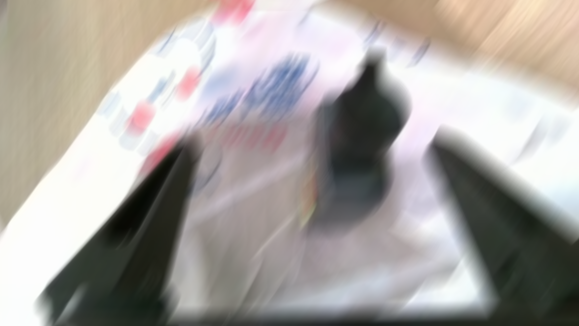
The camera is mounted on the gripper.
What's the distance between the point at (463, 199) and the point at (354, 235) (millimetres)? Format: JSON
{"value_mm": 151}
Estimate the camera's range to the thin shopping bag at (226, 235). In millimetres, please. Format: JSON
{"value_mm": 235}
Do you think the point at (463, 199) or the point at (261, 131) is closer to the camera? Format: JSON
{"value": "point at (463, 199)"}
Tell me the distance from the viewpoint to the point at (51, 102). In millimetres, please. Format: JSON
{"value_mm": 288}
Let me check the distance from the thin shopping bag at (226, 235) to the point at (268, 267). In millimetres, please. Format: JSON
{"value_mm": 41}
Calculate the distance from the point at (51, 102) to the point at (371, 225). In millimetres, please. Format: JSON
{"value_mm": 323}
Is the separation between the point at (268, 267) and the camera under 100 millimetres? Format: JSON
{"value": false}
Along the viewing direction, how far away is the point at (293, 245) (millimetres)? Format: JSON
{"value_mm": 236}
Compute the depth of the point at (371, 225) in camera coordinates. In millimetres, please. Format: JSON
{"value_mm": 244}
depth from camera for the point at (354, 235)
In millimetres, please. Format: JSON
{"value_mm": 241}
